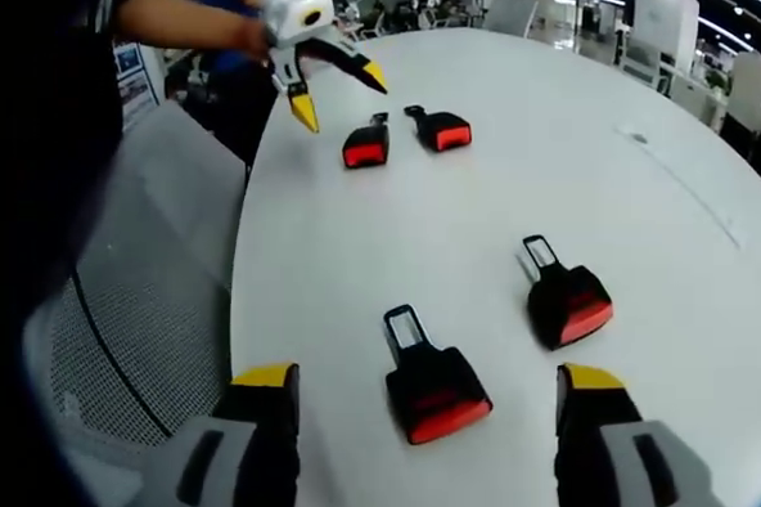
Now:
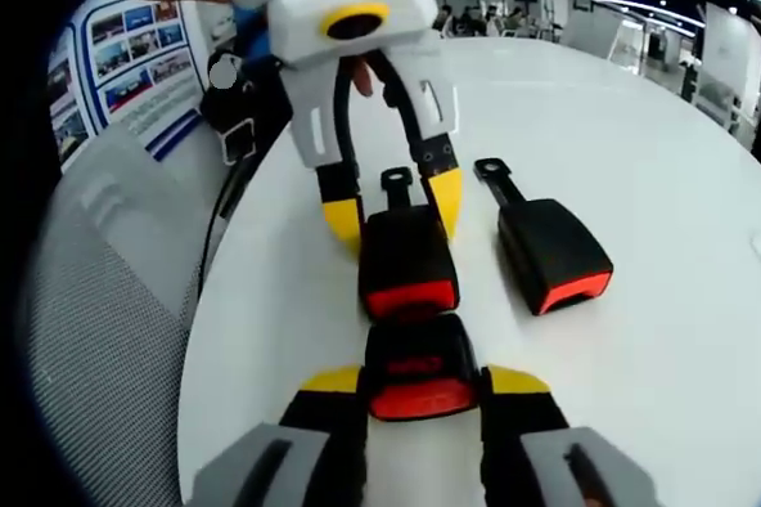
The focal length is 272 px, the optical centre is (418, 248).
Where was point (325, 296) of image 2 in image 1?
[333, 168]
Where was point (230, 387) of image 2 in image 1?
[280, 220]
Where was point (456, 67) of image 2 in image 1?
[390, 59]
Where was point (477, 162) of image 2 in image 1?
[405, 108]
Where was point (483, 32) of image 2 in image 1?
[415, 25]
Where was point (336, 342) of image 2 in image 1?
[343, 180]
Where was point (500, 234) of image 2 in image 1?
[418, 131]
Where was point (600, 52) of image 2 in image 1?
[519, 31]
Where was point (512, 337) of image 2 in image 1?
[428, 161]
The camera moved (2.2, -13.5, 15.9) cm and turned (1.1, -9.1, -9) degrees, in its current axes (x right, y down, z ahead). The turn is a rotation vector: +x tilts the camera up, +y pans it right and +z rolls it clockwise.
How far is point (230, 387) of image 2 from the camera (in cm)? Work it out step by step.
Match in image 1: (280, 220)
Lens distortion: too large to triangulate
Estimated depth: about 12.7 cm
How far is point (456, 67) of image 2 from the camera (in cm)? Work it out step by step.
Match in image 1: (390, 59)
Lens distortion: too large to triangulate
Estimated depth: about 55.5 cm
